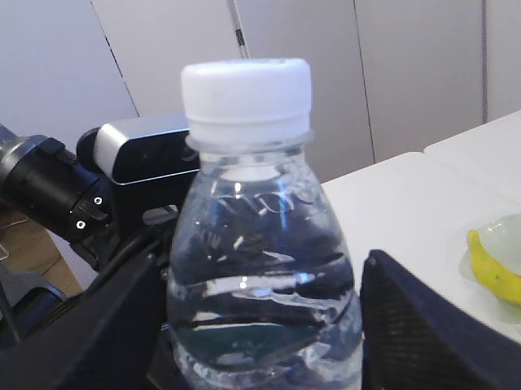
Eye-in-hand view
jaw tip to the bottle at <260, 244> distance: 1.9 centimetres
